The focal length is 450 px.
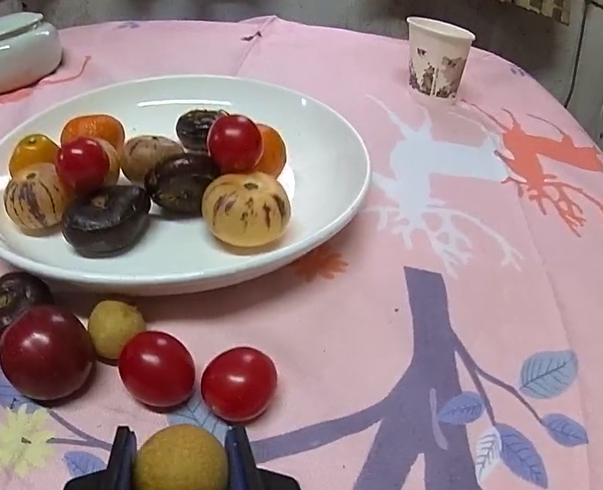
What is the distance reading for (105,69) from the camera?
1.503ft

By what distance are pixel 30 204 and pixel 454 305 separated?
0.237 m

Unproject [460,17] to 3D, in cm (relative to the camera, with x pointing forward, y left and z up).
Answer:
(97.0, -42.7, 57.0)

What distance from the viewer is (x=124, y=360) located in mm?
161

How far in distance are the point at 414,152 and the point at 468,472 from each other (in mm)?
255

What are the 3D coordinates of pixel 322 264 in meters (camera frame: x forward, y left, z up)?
(0.245, -0.011, -0.010)

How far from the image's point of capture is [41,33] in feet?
1.447

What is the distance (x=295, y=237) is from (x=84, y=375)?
0.131 meters

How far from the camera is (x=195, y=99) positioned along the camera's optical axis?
1.176ft

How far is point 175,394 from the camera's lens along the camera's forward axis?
160mm

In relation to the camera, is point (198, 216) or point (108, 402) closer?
point (108, 402)

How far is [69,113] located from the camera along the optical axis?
0.320 metres

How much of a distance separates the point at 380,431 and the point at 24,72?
52.7cm

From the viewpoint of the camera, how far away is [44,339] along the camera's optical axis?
15.1 centimetres

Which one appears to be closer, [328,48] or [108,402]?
[108,402]

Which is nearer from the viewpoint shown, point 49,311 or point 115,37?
point 49,311

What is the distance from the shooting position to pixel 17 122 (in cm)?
36.1

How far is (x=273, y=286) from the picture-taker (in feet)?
0.750

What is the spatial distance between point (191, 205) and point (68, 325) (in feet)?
0.345

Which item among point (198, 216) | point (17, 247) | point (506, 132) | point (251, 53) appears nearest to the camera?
point (17, 247)

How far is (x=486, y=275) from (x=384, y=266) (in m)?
0.066

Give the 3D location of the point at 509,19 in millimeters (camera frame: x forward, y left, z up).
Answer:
(941, -555, 577)

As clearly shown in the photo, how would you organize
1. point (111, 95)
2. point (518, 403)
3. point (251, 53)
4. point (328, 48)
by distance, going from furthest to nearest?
1. point (328, 48)
2. point (251, 53)
3. point (111, 95)
4. point (518, 403)
